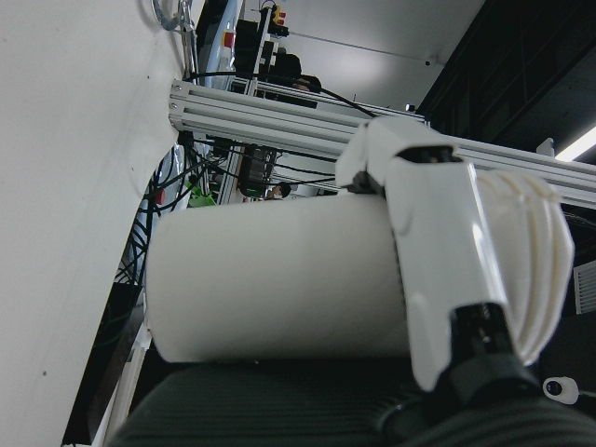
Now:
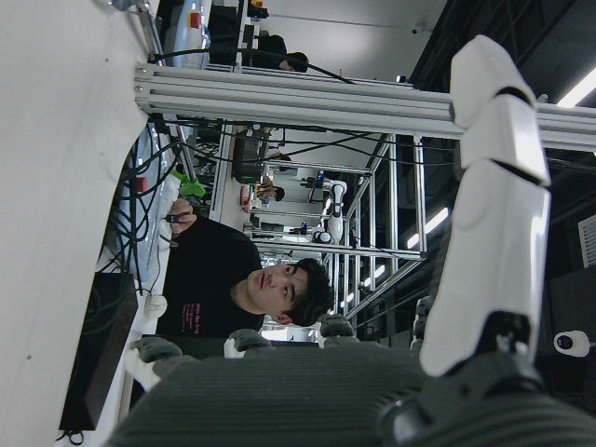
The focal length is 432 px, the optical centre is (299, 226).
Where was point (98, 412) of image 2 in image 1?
[95, 428]
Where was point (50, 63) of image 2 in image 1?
[100, 80]
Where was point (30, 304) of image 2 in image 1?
[52, 319]
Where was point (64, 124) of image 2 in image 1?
[105, 139]
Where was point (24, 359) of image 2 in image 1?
[40, 376]
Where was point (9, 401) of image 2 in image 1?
[21, 419]
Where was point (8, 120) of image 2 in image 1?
[58, 136]
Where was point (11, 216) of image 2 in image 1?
[48, 231]
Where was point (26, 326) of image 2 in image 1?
[46, 341]
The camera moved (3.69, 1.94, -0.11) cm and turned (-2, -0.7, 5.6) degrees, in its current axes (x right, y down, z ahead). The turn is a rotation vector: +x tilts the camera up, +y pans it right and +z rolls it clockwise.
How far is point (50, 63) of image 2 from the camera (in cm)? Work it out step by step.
In image 1: (100, 80)
Lens distortion: small
Without the rotation = (100, 80) rotated by (2, 0.7, -5.6) degrees = (90, 84)
Disparity in x = 90 - 50 = 40 px
Pixels from centre = 90 - 299 = -209 px
Depth = (focal length * move right - pixels from centre * move ahead) / disparity = (432 * 3.69 - (-209) * (-0.11)) / 40 = (1594.08 - 22.99) / 40 = 1571.09 / 40 = 39.3 cm
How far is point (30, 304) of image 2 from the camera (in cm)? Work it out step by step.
In image 1: (52, 319)
Lens distortion: small
Without the rotation = (52, 319) rotated by (2, 0.7, -5.6) degrees = (70, 326)
Disparity in x = 70 - 30 = 40 px
Pixels from centre = 70 - 299 = -229 px
Depth = (focal length * move right - pixels from centre * move ahead) / disparity = (432 * 3.69 - (-229) * (-0.11)) / 40 = (1594.08 - 25.19) / 40 = 1568.89 / 40 = 39.2 cm
